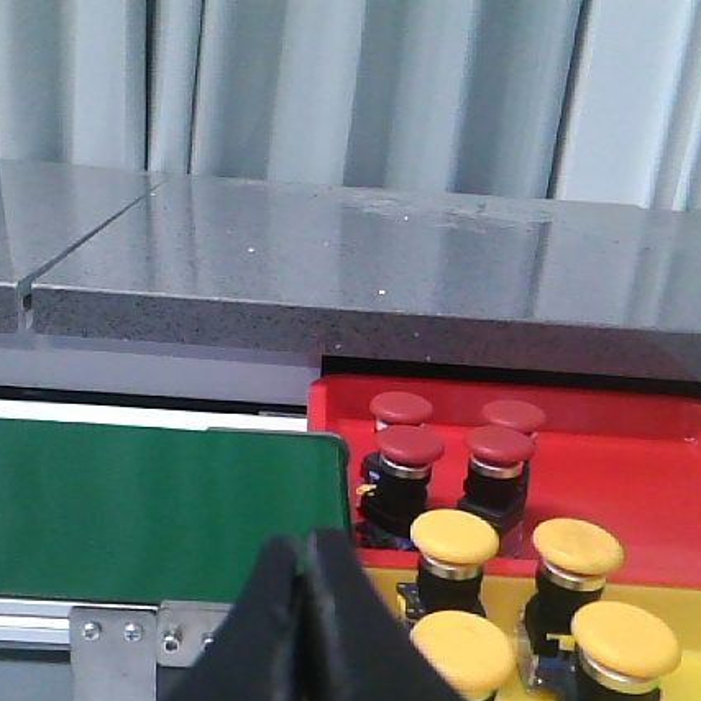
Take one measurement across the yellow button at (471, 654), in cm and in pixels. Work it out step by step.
Physical size ≈ 3.6 cm
Edge pixels: (431, 614), (502, 685)
Size in the image = √((502 − 431)² + (685 − 614)²) = 100 px
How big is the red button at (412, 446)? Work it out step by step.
Physical size ≈ 3.5 cm
Edge pixels: (378, 446), (444, 446)
Size in the image = 444 − 378 = 66 px
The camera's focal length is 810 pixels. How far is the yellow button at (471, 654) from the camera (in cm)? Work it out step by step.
Depth = focal length × physical size ÷ size in the image = 810 × 3.6 ÷ 100 = 29.2 cm
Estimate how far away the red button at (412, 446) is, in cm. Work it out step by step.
Depth = focal length × physical size ÷ size in the image = 810 × 3.5 ÷ 66 = 43.0 cm
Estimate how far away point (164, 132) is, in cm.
116.6
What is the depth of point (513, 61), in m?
1.17
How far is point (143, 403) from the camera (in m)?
0.64
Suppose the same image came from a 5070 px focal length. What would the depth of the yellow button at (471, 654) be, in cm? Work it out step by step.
Depth = focal length × physical size ÷ size in the image = 5070 × 3.6 ÷ 100 = 182.5 cm
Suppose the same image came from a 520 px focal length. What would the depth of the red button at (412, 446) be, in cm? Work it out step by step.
Depth = focal length × physical size ÷ size in the image = 520 × 3.5 ÷ 66 = 27.6 cm
